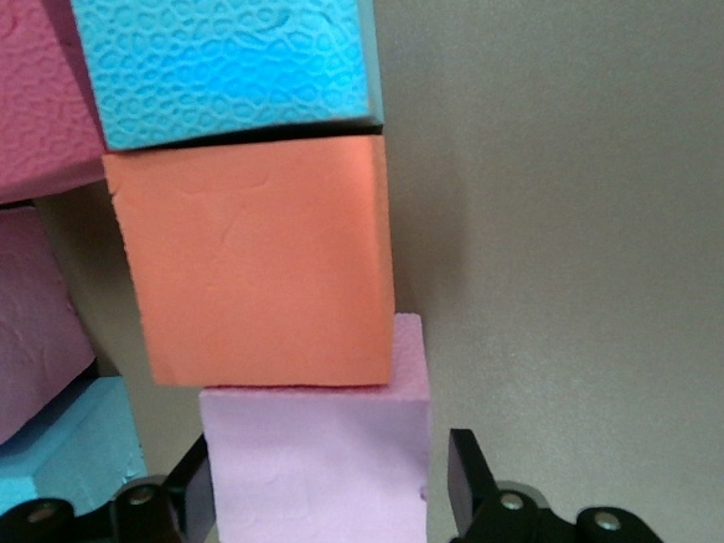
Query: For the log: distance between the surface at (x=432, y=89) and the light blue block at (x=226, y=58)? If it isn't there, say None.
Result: 75 millimeters
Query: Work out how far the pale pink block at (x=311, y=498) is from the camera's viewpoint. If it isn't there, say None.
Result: 129 millimeters
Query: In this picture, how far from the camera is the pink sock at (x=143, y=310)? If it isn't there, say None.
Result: None
